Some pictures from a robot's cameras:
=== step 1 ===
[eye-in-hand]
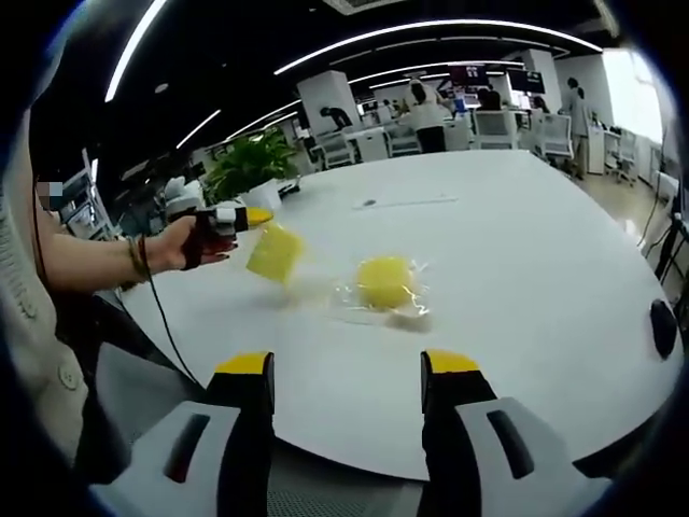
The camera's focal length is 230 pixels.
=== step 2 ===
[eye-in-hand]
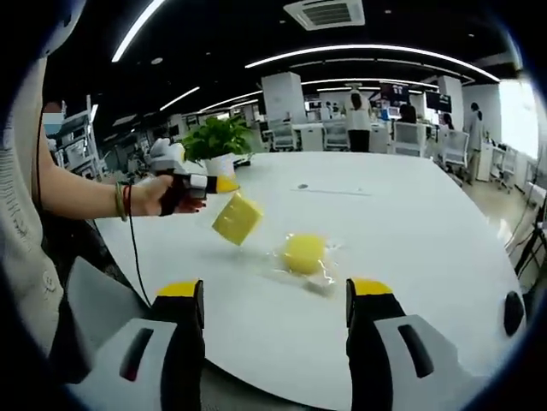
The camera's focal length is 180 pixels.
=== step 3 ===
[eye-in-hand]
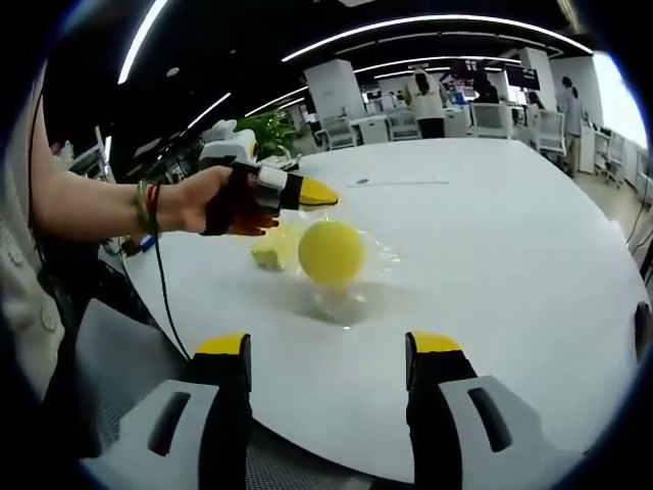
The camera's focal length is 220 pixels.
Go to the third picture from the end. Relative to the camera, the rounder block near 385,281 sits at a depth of 307 millimeters.
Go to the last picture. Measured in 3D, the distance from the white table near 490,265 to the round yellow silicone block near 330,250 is 220 millimeters.
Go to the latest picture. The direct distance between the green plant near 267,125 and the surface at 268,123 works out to 13 millimeters.
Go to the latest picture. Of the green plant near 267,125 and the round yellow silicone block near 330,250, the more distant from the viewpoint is the green plant.
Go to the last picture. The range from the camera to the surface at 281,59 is 3349 millimeters.
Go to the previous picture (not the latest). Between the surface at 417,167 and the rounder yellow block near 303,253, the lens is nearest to the rounder yellow block near 303,253.
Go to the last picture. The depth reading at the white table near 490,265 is 232 millimeters.
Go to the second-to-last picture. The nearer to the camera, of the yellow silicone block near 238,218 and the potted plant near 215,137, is the yellow silicone block.
